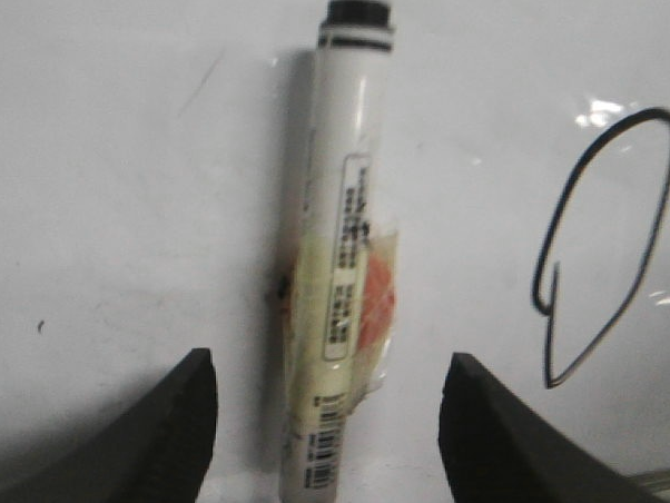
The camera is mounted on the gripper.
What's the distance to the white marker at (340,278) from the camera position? 112 mm
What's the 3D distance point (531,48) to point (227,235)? 85 mm
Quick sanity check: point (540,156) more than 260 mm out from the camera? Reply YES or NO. NO
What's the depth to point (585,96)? 141 mm
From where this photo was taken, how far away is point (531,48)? 132 mm
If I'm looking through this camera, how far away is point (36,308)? 120 mm
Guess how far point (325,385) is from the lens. 122 mm
